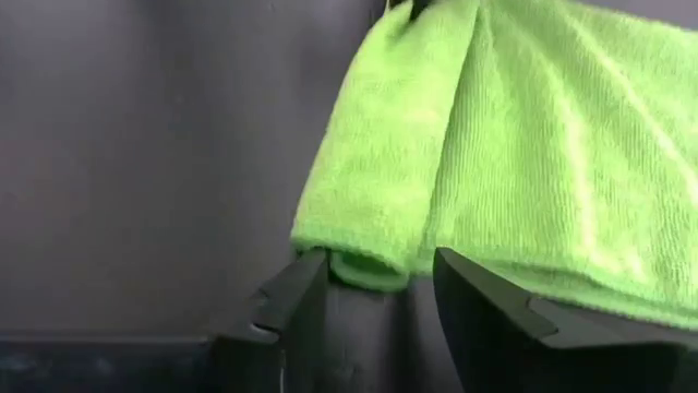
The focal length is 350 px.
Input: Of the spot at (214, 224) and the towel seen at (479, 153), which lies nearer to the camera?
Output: spot at (214, 224)
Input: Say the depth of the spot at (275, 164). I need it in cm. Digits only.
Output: 14.4
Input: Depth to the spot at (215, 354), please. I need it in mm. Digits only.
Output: 37
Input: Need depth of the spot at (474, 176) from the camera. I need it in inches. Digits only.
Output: 5.9
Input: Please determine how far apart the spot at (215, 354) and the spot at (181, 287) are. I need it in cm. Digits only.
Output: 10.0
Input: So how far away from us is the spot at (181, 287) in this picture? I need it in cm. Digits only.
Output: 12.4
